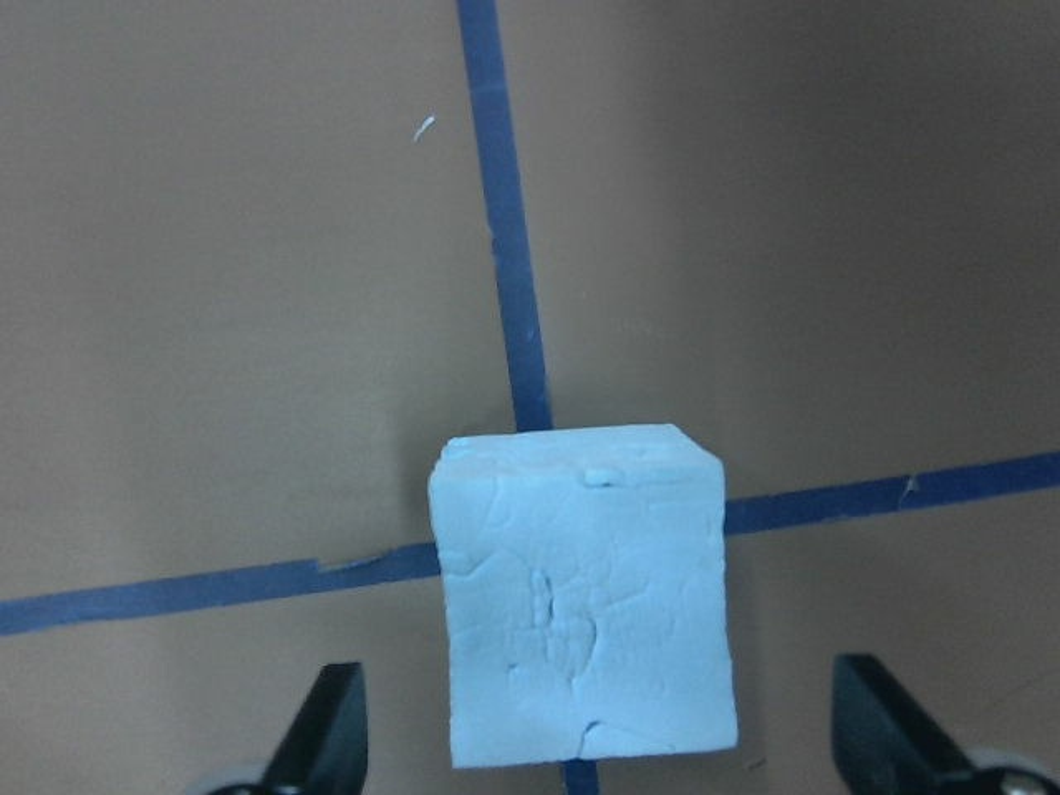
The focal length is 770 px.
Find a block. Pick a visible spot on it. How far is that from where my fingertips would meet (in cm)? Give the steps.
Where the fingertips would meet: at (593, 675), depth ≈ 16.0 cm
Block: at (580, 537), depth ≈ 15.0 cm
Forward = object depth - fingertip depth = 15.0 - 16.0 = -1.0 cm
Right of the fingertips ≈ -0.3 cm
Down from the fingertips ≈ -3.1 cm
Distance = √(forward² + right² + down²) = √((-1.0)² + (-0.3)² + (-3.1)²) = 3.3 cm
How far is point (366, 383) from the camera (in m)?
0.200
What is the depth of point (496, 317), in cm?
19.9
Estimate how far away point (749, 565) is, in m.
0.209
